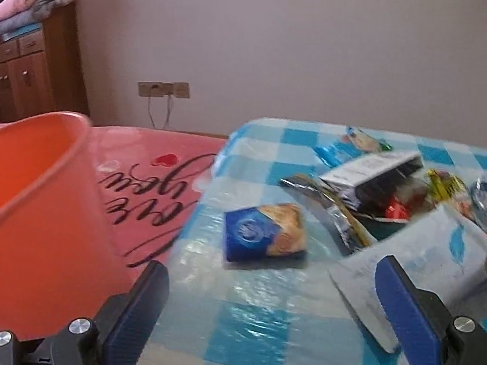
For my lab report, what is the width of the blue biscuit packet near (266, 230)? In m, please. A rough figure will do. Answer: 0.07 meters
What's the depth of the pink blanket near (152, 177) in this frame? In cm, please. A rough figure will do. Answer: 57 centimeters
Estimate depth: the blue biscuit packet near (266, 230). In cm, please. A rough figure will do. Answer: 27 centimeters
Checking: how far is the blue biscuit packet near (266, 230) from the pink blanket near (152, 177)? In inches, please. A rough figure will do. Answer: 15 inches
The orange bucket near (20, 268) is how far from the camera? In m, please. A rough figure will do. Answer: 0.12 meters
